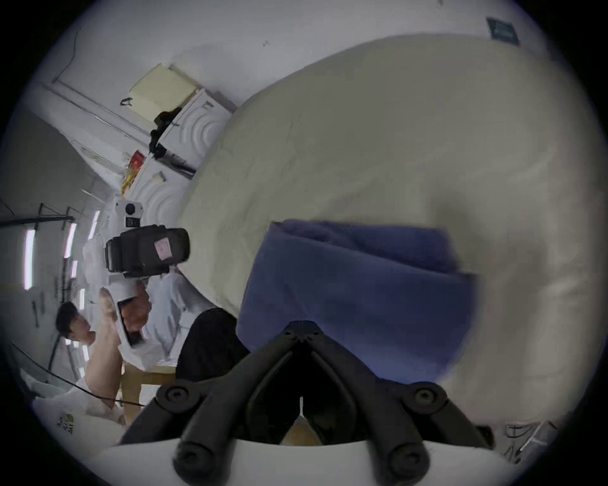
1. closer to camera: the surface at (255,140) or the surface at (162,279)? Format: JSON
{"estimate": "surface at (255,140)"}
2. Can you tell how far the surface at (334,183) is from the camera in meters? Format: JSON
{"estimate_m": 0.233}
3. Checking: how far is the surface at (334,183) from the surface at (372,296) in meters? Format: JSON
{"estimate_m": 0.156}
